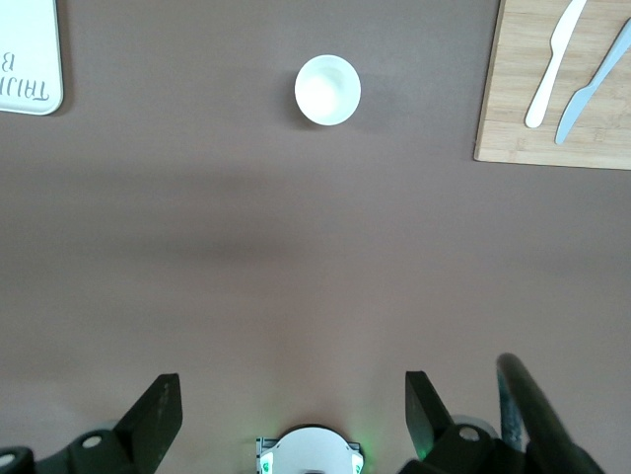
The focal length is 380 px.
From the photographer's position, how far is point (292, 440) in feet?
2.176

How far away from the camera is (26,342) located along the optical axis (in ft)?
2.012

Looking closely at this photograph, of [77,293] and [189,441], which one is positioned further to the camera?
[189,441]

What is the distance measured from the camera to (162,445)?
13.0 cm

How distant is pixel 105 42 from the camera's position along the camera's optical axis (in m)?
0.489

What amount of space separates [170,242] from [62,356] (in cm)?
28.0

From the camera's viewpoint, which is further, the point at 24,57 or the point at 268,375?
the point at 268,375

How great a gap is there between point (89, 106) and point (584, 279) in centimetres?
78.3

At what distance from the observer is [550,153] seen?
53.6cm

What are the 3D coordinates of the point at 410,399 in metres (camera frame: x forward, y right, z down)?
(0.142, 0.035, 0.060)

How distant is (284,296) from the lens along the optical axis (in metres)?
0.602

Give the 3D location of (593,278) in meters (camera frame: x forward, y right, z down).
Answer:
(0.608, 0.443, 0.065)

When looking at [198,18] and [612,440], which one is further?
[612,440]

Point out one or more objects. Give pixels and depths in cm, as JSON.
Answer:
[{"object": "wooden cutting board", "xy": [513, 110], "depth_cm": 51.5}, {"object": "cream bear tray", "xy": [29, 50], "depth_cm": 48.6}]

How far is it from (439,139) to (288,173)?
8.61 inches

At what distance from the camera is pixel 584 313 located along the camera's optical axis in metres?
0.627

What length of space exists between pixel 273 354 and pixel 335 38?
483 millimetres

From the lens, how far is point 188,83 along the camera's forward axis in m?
0.506
